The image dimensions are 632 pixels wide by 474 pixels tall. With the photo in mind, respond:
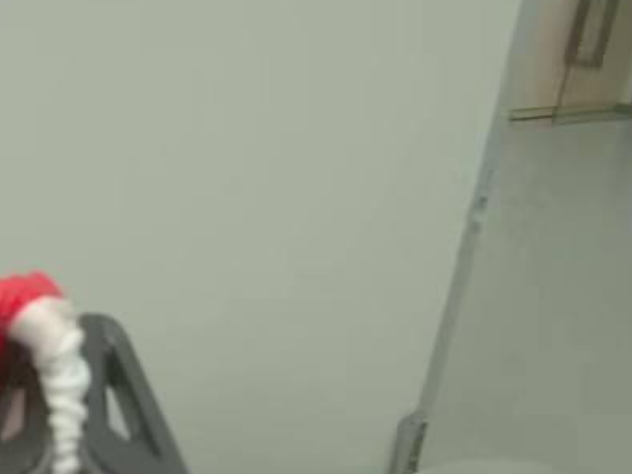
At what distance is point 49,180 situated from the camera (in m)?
0.582

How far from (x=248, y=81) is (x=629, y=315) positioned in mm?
1632

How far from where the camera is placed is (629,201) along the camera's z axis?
3115mm

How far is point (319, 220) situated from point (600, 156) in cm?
302.9

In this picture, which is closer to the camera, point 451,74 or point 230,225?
point 230,225

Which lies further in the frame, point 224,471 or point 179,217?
point 224,471

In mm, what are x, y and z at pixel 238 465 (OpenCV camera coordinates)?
(-74, 236, 826)

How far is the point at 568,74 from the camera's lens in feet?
12.614

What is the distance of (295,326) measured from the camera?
80.1 centimetres

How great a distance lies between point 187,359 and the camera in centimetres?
73.0

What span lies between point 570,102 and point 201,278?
345.9cm

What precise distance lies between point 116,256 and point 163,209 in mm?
55

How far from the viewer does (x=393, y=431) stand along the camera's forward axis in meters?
0.959

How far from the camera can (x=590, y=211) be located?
2.975 meters

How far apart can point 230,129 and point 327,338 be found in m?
0.263

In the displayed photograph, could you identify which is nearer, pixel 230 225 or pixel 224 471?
pixel 230 225

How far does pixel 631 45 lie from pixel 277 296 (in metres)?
3.625

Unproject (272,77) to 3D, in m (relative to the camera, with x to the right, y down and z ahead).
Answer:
(-0.036, -0.132, 0.682)

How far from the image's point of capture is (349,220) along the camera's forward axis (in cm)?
79.5

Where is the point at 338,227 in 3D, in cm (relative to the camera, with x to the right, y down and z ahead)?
(1.9, -1.0, 78.9)

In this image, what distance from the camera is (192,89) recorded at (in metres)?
0.635
